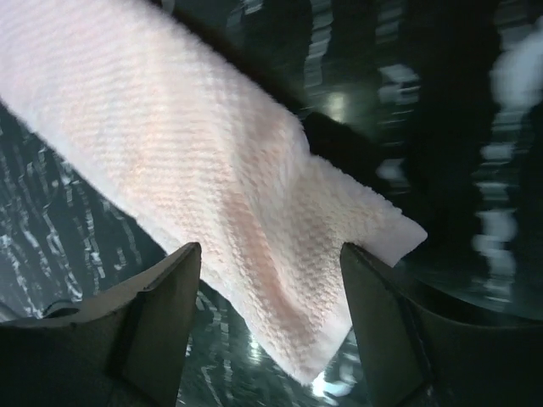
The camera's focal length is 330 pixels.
Distance from the fingertips to the towel near (172, 133): 8.3 centimetres.
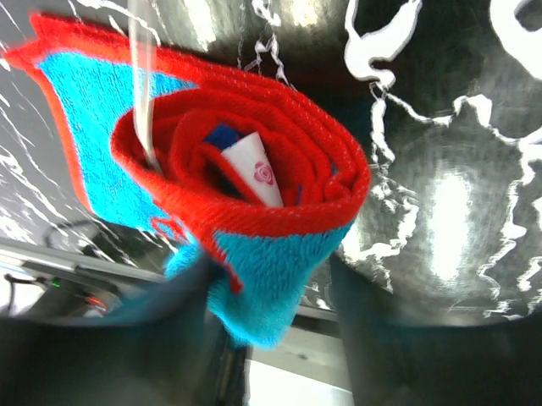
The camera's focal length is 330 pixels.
Distance from the fingertips to the towel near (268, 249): 5.6 centimetres.
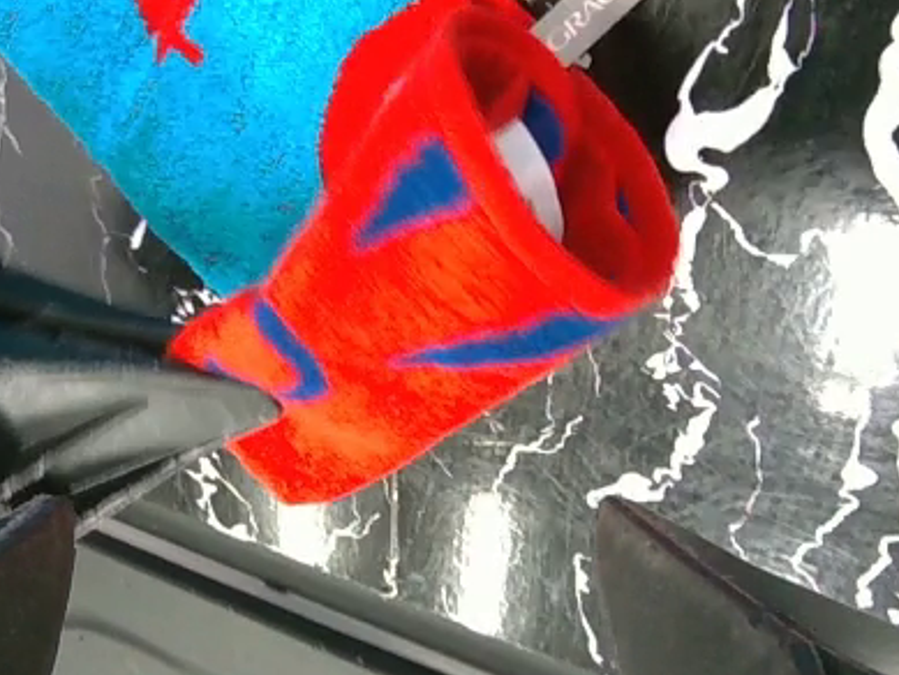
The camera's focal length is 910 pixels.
Distance from the fingertips to the towel near (211, 3): 16.1 centimetres.
